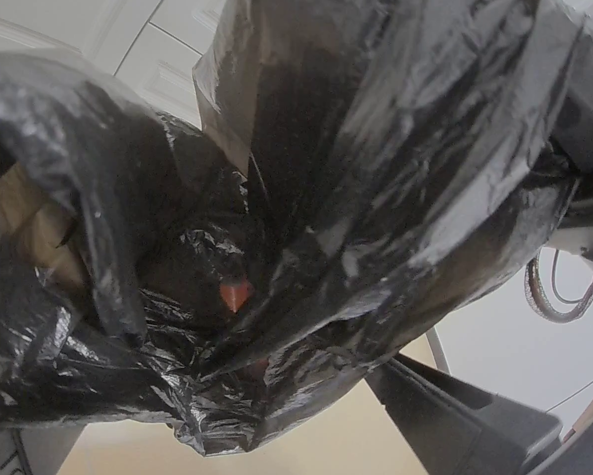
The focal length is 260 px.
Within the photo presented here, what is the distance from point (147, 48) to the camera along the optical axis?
325 millimetres

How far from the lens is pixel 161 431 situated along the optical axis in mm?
304

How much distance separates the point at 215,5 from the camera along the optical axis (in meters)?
0.31

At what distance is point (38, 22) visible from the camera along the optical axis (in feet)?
0.61

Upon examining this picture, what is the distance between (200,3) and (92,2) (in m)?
0.17

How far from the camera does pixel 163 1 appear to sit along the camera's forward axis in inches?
10.61

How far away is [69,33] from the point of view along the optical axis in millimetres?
232

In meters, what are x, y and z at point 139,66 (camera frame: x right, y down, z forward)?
(-0.271, -0.310, 0.348)

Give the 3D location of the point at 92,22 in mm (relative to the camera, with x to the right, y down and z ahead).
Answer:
(-301, -341, 240)

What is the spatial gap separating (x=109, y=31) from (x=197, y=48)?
0.16 m

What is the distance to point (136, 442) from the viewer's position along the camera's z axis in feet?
0.86

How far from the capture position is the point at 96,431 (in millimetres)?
228

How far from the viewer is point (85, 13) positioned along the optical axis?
0.22 m

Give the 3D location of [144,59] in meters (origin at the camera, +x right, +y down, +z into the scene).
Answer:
(-0.255, -0.318, 0.340)
